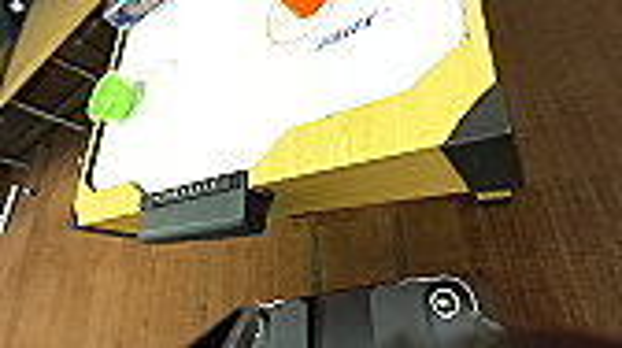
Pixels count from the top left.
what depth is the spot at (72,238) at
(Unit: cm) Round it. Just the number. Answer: 266
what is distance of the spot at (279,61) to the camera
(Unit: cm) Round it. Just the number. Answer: 46
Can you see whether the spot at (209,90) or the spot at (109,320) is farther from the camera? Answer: spot at (109,320)
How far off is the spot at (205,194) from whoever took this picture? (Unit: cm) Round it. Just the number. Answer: 45
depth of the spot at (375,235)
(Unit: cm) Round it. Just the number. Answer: 113
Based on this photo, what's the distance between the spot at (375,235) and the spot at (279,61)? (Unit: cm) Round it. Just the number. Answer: 81
